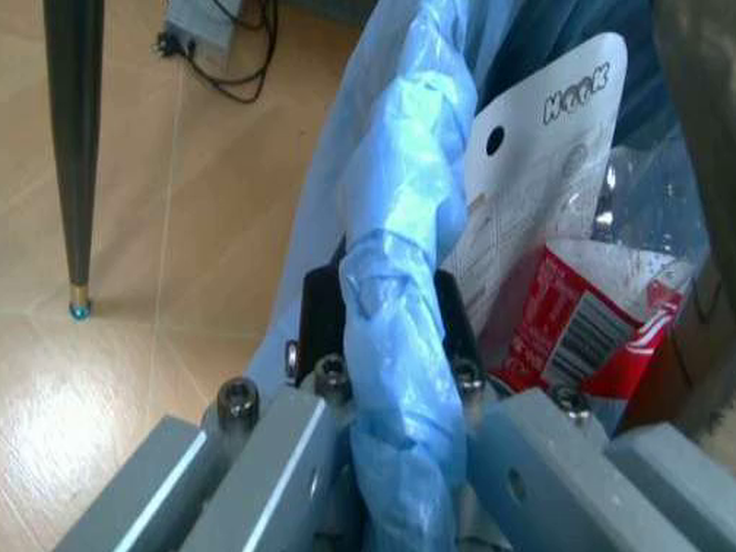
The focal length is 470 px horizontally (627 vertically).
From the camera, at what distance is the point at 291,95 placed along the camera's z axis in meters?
1.019

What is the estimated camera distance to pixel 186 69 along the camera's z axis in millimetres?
937

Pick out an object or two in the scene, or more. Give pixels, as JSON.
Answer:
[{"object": "white card backing", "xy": [541, 183]}]

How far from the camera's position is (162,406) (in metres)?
0.763

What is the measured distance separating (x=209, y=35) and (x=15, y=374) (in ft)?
1.919

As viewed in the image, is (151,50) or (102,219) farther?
(151,50)

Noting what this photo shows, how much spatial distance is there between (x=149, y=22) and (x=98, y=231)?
363 millimetres

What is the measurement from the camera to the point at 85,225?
0.568 metres

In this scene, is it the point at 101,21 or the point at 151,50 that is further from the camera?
the point at 151,50

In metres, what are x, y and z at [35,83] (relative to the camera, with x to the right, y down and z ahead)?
(-0.612, -0.265, 0.813)

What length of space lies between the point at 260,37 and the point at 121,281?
1.658 ft

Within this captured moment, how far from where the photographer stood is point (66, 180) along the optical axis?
1.637 feet

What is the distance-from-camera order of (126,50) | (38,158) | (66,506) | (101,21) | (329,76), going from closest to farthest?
(101,21), (66,506), (38,158), (126,50), (329,76)

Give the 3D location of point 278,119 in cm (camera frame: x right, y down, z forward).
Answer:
(-19.2, -25.0, 99.1)

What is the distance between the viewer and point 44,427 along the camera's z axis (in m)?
0.693

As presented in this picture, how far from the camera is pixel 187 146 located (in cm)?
89.7

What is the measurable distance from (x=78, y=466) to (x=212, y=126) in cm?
52.0

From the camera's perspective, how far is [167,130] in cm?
88.9
